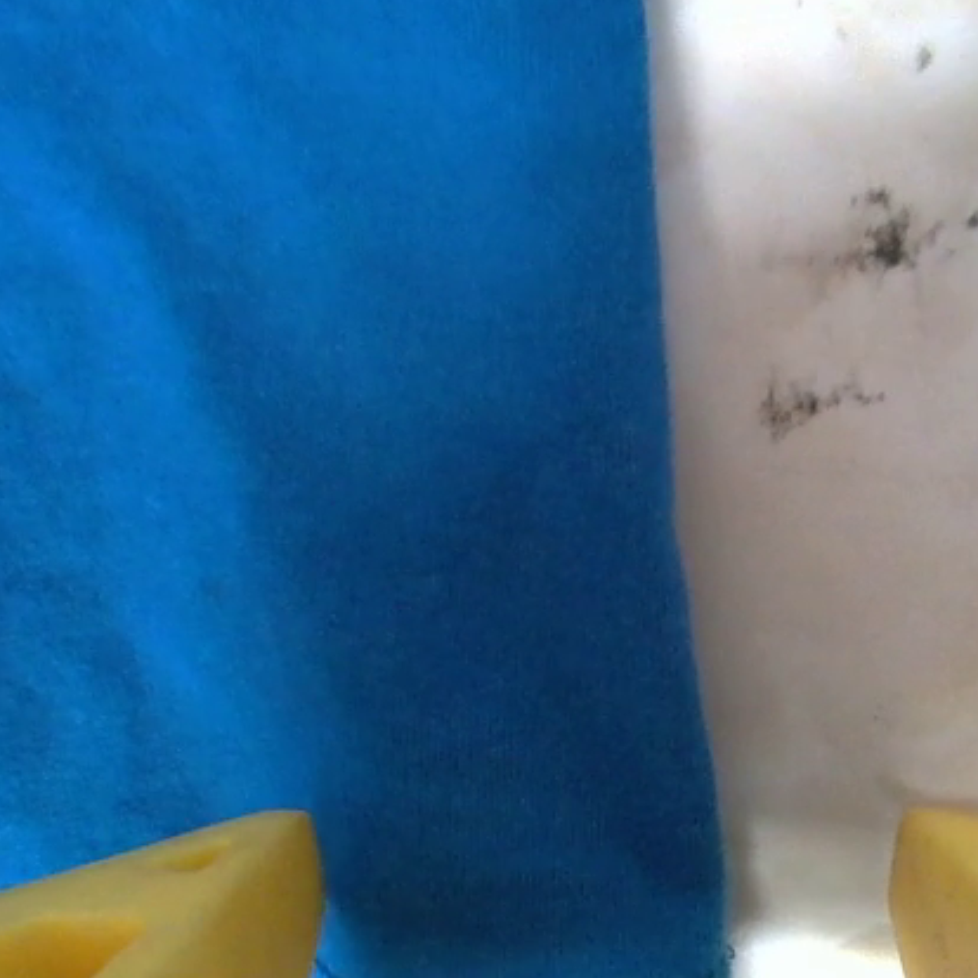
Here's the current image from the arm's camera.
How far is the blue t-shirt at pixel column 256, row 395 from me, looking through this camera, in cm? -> 9.2 centimetres.
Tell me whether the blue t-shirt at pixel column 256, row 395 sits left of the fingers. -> Yes.
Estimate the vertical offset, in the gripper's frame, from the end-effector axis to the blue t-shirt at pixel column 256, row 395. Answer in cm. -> Up: 4.2 centimetres.
